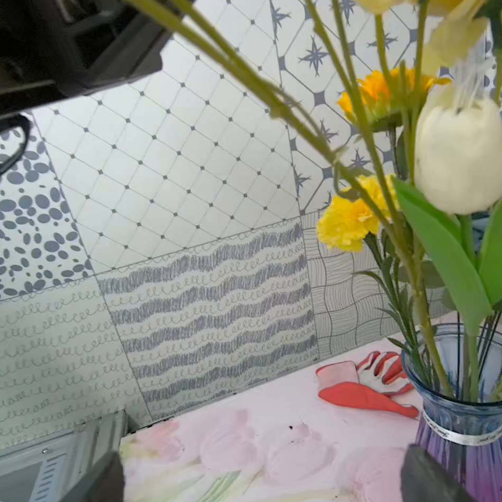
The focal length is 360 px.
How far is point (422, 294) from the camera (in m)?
0.244
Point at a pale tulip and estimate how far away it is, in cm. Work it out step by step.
Position in the image: (461, 158)
Edges: (463, 214), (466, 107)
Apparent size = sqrt((466 - 463)^2 + (214 - 107)^2) = 107 px
Physical size: about 4.3 cm
Depth = focal length * physical size / apparent size = 360 * 4.3 / 107 = 14.5 cm
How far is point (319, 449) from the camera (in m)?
0.510
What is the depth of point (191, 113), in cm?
52.6
